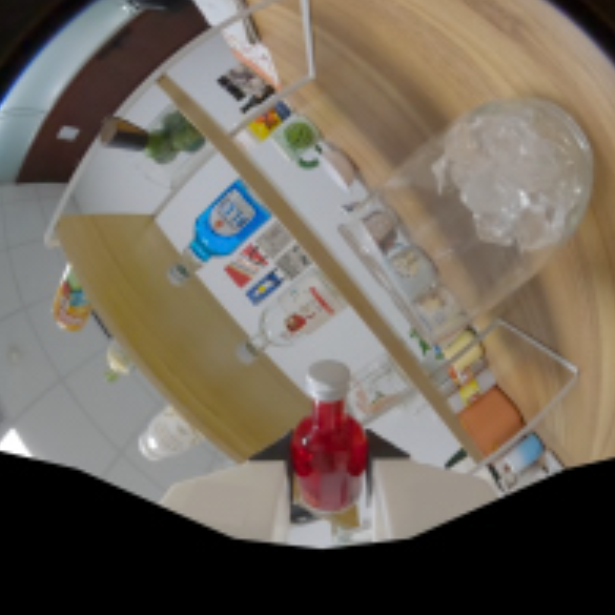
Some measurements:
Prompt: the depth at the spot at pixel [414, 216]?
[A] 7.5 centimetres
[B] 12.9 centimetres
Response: [A]

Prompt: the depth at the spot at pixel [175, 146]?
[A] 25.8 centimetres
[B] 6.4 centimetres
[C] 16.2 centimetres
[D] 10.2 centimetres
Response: [C]

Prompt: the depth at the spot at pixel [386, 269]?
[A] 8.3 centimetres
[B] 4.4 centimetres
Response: [A]

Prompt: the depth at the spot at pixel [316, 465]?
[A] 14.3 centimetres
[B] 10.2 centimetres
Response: [B]

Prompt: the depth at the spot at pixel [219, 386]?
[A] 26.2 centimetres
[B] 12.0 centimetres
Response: [A]

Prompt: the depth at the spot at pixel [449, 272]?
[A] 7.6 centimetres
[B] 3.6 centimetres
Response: [A]

